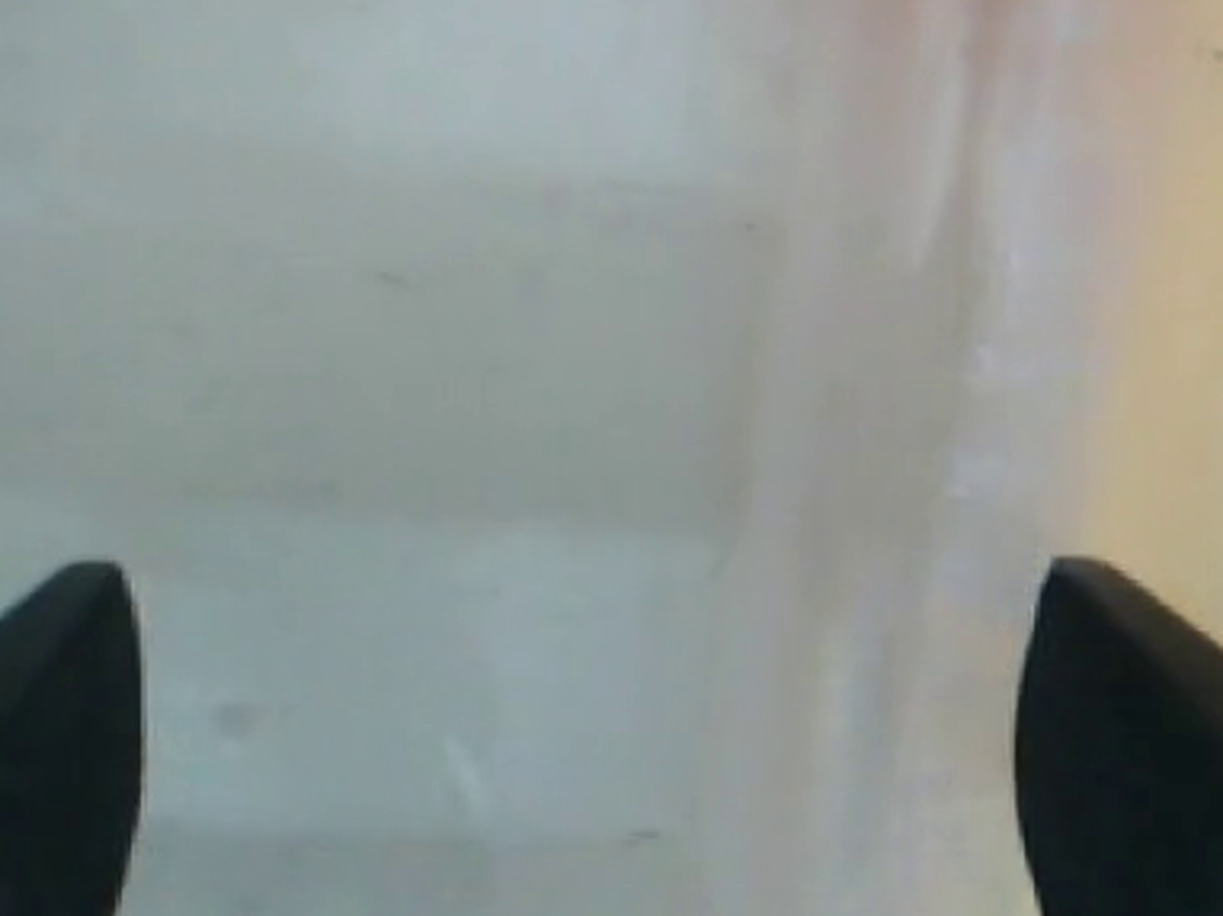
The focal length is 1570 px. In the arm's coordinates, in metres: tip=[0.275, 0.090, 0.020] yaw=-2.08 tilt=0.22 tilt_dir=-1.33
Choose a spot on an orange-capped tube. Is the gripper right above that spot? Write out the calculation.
Orange-capped tube: at (955, 357)
Spot straight below the gripper: (532, 546)
Offset right in the picture: about 0.039 m
Offset up in the picture: about 0.017 m
Picture right, in the arm's axes = (cos(yaw), sin(yaw)) = (cos(-2.08), sin(-2.08)) = (-0.487, -0.873)
Picture up, in the arm's axes = (-sin(yaw), cos(yaw)) = (0.873, -0.487)
Move = offset right * picture right + offset up * picture up = 0.039 * (-0.487, -0.873) + 0.017 * (0.873, -0.487) = (-0.004, -0.042) m
Goal = tip + move = (0.275, 0.090) + (-0.004, -0.042) = (0.271, 0.048) m
Distance to move = sqrt((-0.004)^2 + (-0.042)^2) = 0.042 m
Lined up (within 0.02 m)? 0.042 >= 0.02, so no
